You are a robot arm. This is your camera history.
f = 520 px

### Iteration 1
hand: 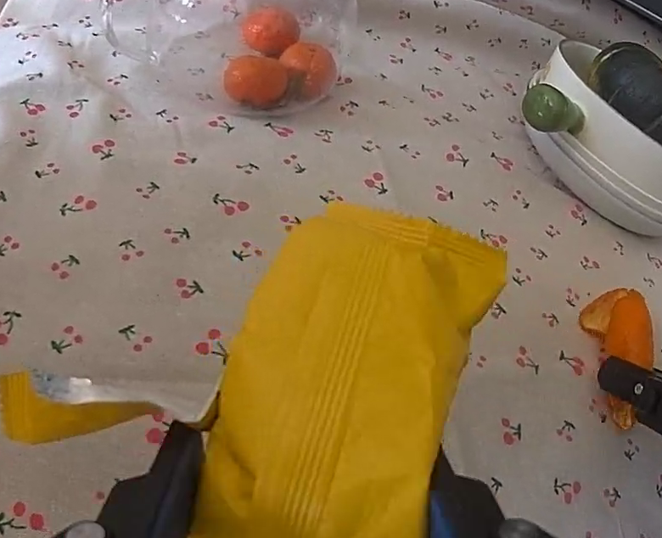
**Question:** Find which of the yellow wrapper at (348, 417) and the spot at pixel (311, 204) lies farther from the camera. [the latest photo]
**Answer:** spot at pixel (311, 204)


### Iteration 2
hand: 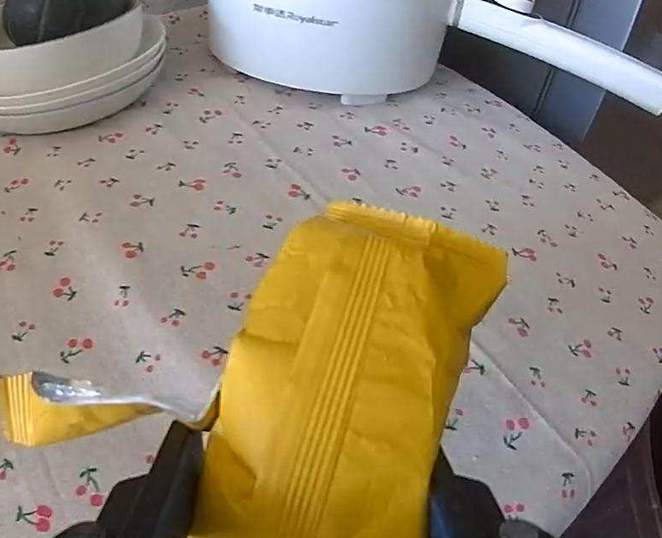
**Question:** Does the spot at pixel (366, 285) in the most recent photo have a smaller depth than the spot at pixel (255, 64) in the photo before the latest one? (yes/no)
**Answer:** Yes.

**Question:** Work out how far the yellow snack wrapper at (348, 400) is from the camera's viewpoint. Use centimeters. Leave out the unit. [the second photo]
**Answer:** 10.3


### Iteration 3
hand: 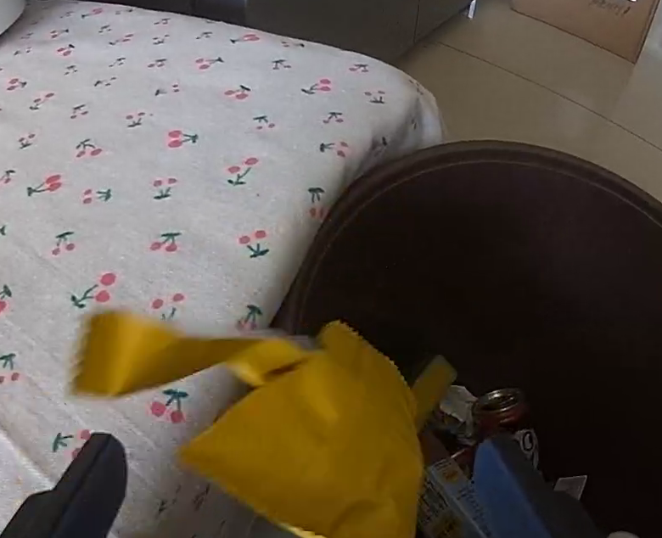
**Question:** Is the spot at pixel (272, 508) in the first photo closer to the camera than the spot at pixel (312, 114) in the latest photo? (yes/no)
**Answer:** Yes.

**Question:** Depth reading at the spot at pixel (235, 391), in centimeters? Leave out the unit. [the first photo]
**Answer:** 11.1


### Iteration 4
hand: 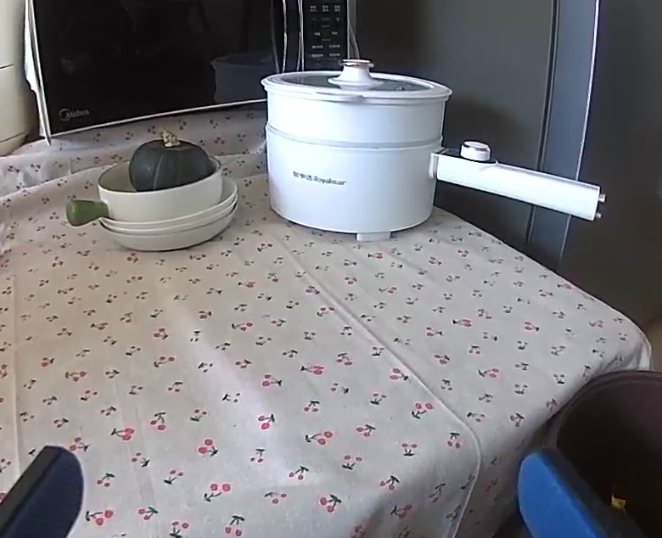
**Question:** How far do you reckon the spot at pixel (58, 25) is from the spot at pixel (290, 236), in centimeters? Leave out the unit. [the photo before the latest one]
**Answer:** 29.3

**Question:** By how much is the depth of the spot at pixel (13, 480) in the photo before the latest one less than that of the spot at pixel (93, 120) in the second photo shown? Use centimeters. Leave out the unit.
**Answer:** 21.8

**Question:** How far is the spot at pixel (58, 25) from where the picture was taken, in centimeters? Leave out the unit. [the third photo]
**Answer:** 32.7

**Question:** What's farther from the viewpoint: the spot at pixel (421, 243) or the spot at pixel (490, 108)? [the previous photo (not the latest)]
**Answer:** spot at pixel (490, 108)

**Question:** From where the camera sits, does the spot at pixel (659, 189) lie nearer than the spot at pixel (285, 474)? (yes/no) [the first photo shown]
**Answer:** No.

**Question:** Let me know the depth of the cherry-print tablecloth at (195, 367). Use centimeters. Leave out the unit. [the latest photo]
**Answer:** 40.5

